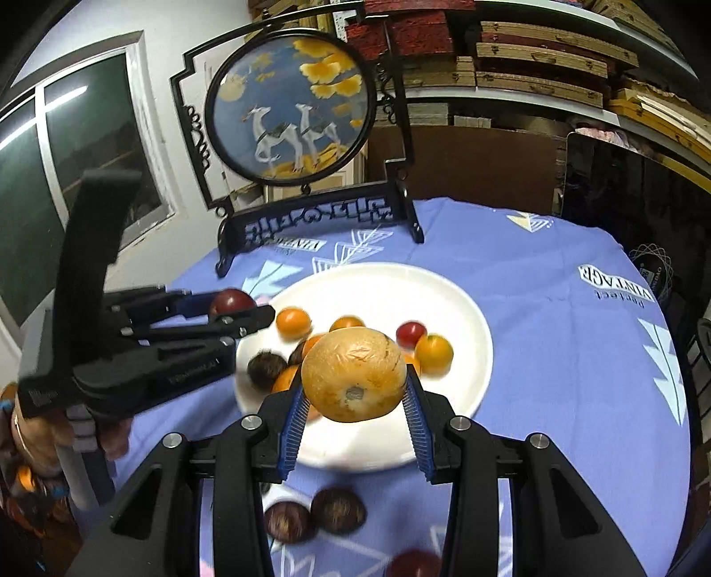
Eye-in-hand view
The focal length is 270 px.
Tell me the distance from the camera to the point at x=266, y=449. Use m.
0.066
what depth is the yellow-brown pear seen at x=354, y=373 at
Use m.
0.095
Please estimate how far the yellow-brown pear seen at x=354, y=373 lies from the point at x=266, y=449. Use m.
0.041
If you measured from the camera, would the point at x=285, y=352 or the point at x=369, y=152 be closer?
point at x=285, y=352
